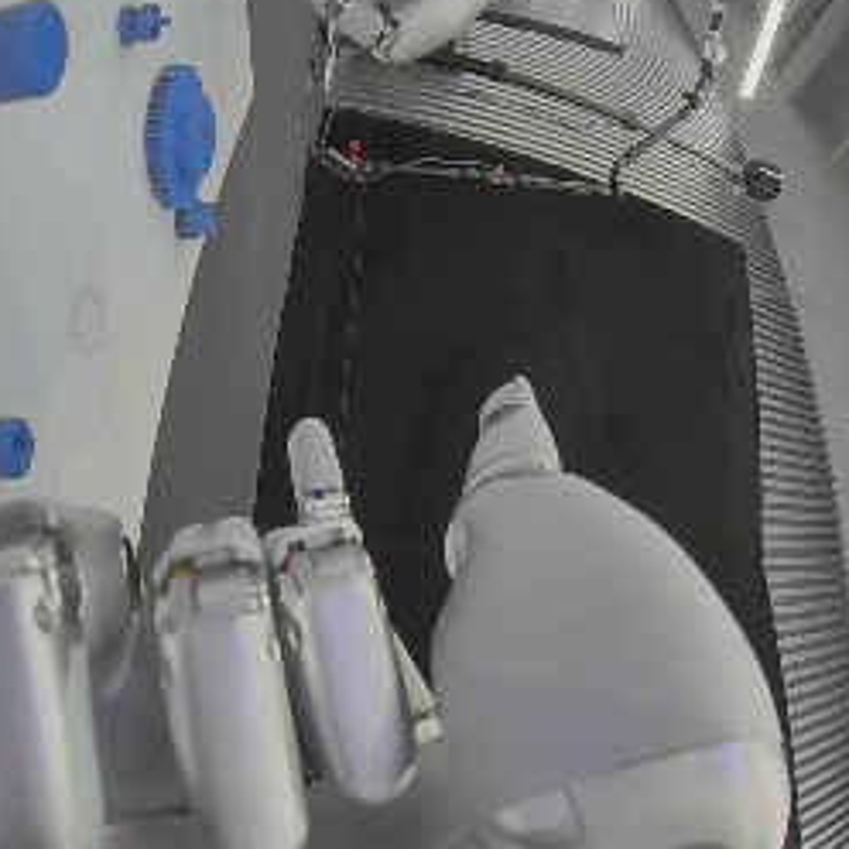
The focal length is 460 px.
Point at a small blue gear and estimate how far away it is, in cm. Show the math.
Location: (183, 124)
Endpoints: (179, 66), (179, 210)
Apparent size = 210 - 66 = 144 px
Actual size ≈ 5.9 cm
Distance from the camera = focal length * actual size / apparent size = 460 * 5.9 / 144 = 18.8 cm
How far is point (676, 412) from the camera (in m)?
1.012
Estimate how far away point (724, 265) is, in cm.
113.8
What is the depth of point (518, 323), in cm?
93.5
